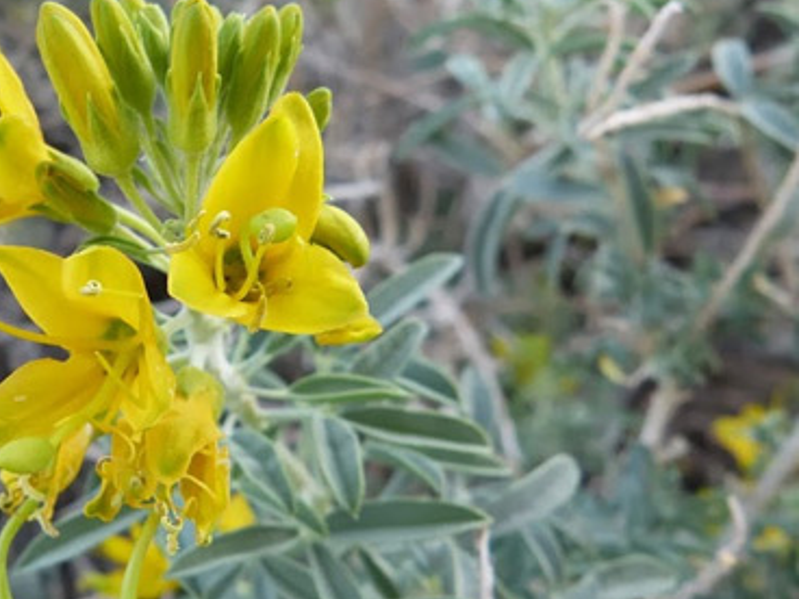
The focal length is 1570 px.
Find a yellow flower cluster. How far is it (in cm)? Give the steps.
Pixel: (98, 291)
Endpoints: (107, 517), (159, 9)
Size in the image = sqrt((159 - 107)**2 + (517 - 9)**2) = 511 px
Physical size ~ 3.7 cm
Depth = focal length * physical size / size in the image = 1570 * 3.7 / 511 = 11.4 cm
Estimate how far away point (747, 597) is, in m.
0.183
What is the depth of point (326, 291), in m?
0.108
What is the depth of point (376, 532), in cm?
13.7
